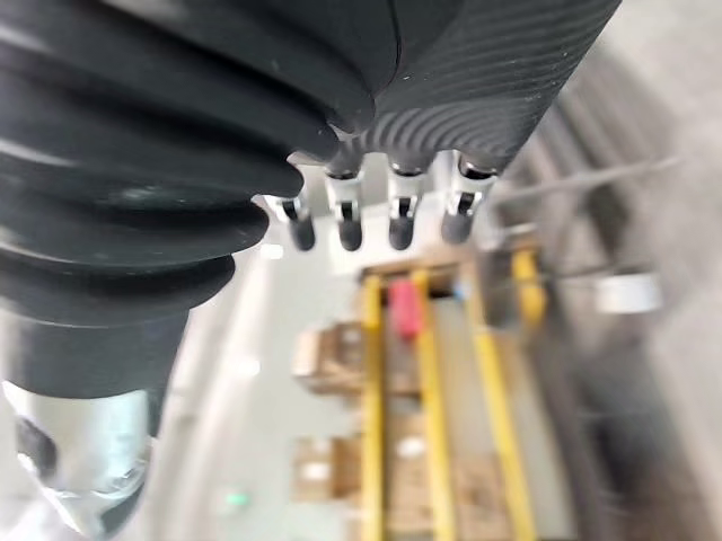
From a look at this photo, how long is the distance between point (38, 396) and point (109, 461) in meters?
0.038

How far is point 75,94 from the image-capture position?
0.044 meters

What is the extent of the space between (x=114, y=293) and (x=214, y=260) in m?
0.022

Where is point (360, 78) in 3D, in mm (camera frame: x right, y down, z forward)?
(1, -38, 63)

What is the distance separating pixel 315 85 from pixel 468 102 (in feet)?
0.128

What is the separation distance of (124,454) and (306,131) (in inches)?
5.20

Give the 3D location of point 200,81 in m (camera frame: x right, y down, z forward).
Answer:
(-0.022, -0.029, 0.049)

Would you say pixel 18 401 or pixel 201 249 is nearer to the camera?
pixel 201 249

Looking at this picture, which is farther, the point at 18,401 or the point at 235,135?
the point at 18,401

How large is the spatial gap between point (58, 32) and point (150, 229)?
0.096ft

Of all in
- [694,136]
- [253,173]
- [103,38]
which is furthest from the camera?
[694,136]

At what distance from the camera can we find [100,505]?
135mm

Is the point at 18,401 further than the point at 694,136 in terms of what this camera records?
No

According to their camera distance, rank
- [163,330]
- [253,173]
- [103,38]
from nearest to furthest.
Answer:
[103,38] → [253,173] → [163,330]

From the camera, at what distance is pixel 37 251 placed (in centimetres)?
5.4

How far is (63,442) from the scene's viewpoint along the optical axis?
0.112m

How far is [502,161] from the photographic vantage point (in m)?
0.103

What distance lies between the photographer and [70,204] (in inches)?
2.02

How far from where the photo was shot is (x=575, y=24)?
0.064 m

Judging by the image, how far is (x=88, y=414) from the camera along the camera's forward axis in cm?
10.8

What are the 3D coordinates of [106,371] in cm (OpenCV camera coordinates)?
(-7.0, 2.5, 9.8)

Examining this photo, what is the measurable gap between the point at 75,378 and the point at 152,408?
0.032 metres

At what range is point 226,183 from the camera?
2.36 inches
